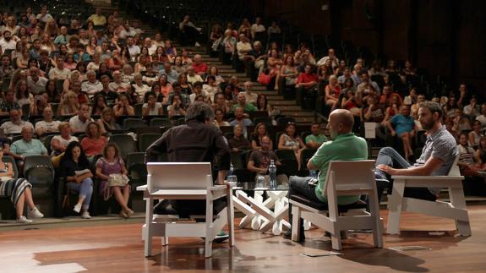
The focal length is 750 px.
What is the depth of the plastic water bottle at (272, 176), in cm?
645.3
